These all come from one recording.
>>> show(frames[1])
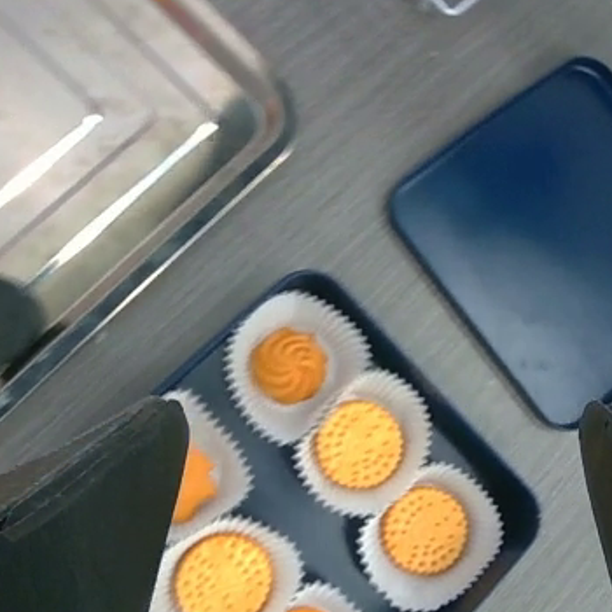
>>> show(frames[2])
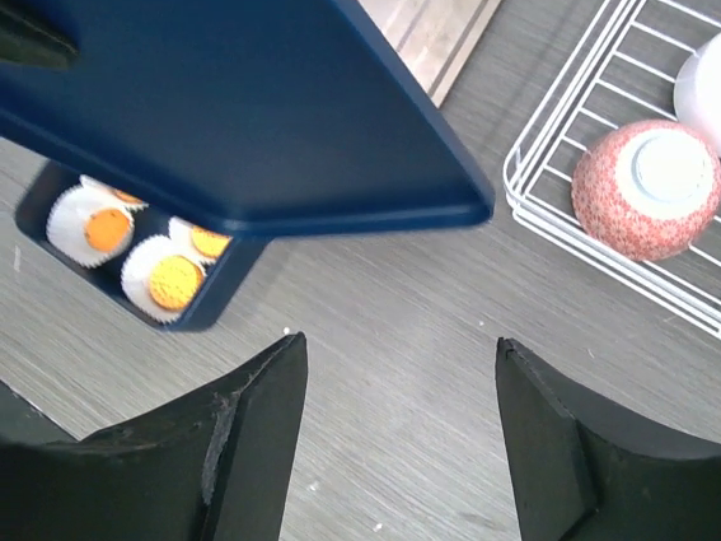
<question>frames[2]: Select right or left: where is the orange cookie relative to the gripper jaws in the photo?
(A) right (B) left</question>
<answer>B</answer>
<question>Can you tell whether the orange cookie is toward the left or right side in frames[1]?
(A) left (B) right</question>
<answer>B</answer>
